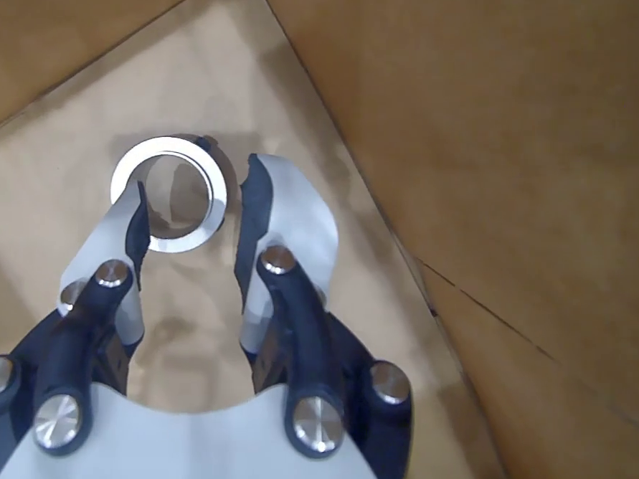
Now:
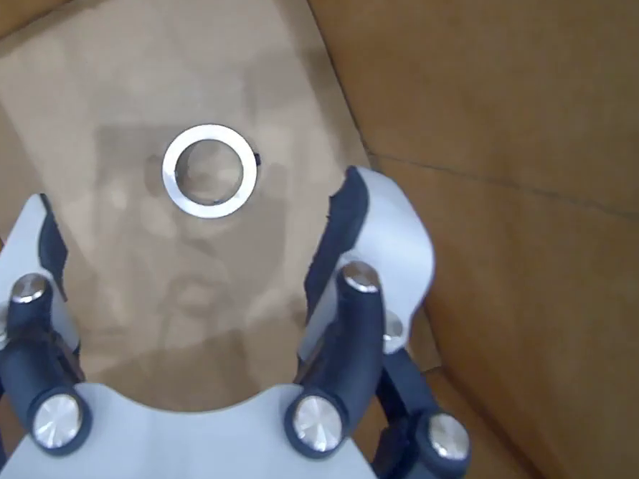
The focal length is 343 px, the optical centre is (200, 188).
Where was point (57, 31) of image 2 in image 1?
[22, 136]
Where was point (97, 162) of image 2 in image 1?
hidden
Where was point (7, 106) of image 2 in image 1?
out of view
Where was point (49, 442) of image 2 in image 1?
on the gripper
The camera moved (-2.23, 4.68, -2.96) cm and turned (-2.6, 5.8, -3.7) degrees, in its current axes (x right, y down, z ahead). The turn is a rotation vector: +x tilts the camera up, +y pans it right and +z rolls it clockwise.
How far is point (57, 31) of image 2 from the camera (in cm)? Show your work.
Match in image 1: (22, 136)
Lens distortion: small
Without the rotation = (22, 136) rotated by (2.6, -5.8, 3.7) degrees = (-22, 103)
Shift in x = -22 - 57 = -79 px
Pixels from centre = -22 - 200 = -222 px
Depth = (focal length × move right - pixels from centre × move ahead) / shift = (343 × (-2.23) - (-222) × (-2.96)) / (-79) = (-764.89 - 657.12) / (-79) = -1422.01 / (-79) = 18.0 cm
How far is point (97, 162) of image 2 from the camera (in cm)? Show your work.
Match in image 1: hidden, so can't triangulate
Depth by eye ≈ 19.6 cm
